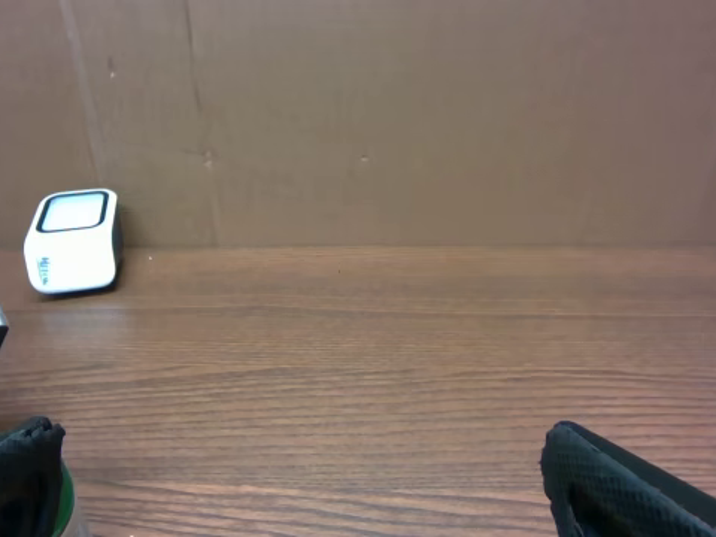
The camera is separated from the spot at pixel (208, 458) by 31.6 cm.
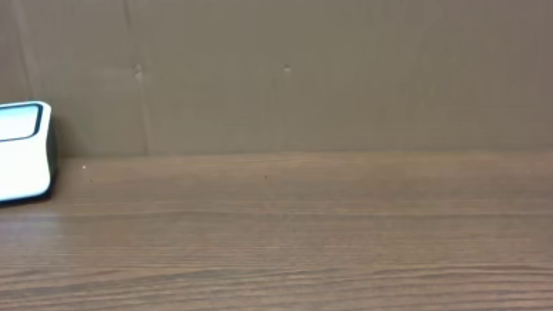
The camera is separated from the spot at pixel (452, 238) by 44.6 cm.
